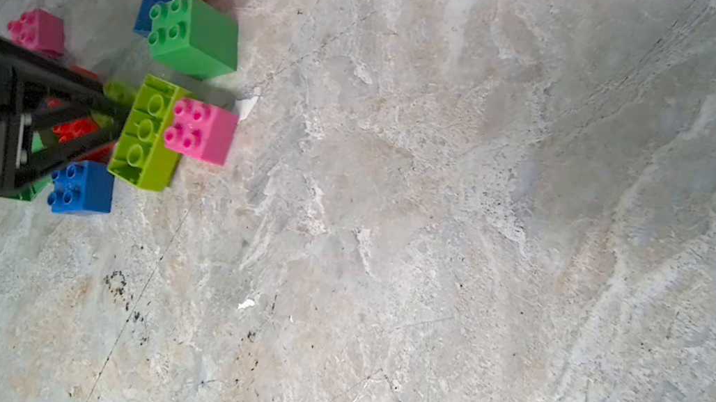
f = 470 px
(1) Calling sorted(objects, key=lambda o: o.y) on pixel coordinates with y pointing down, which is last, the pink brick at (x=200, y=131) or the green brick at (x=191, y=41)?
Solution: the pink brick
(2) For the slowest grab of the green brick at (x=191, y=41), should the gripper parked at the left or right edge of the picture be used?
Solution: right
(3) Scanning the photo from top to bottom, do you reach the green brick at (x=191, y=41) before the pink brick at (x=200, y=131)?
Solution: yes
